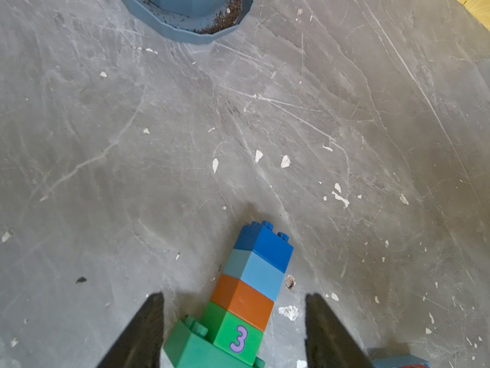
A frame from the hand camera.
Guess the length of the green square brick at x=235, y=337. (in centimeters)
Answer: 4.1
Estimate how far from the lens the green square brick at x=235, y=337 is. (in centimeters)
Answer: 17.6
